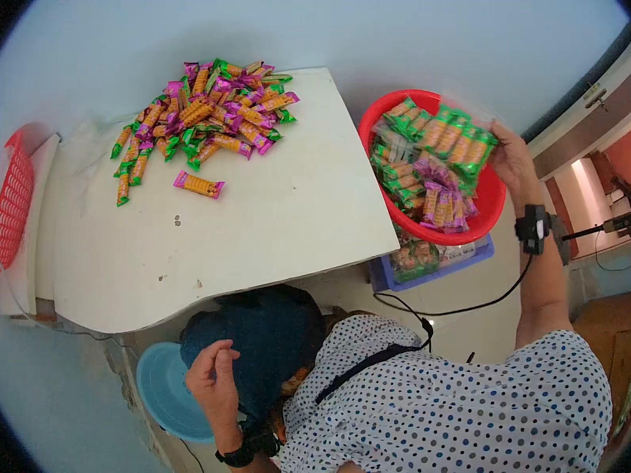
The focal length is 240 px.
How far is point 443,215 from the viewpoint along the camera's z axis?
43.1 centimetres

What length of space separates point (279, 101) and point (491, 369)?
49.0 centimetres

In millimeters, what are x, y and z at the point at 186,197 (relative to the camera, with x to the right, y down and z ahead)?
(-216, -64, 361)

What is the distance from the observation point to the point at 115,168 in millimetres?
362

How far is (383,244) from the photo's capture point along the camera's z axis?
356mm

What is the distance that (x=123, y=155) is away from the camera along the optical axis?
1.198 feet

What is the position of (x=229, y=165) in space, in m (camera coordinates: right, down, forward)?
(-0.147, -0.118, 0.379)

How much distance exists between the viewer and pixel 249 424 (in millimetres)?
380

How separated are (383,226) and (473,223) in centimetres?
24.9

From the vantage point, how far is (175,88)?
312mm

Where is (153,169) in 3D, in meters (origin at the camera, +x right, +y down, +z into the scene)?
(-0.305, -0.123, 0.369)

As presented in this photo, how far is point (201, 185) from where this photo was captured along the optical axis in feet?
1.15

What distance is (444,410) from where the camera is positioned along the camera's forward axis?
150 mm

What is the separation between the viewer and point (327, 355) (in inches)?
15.55
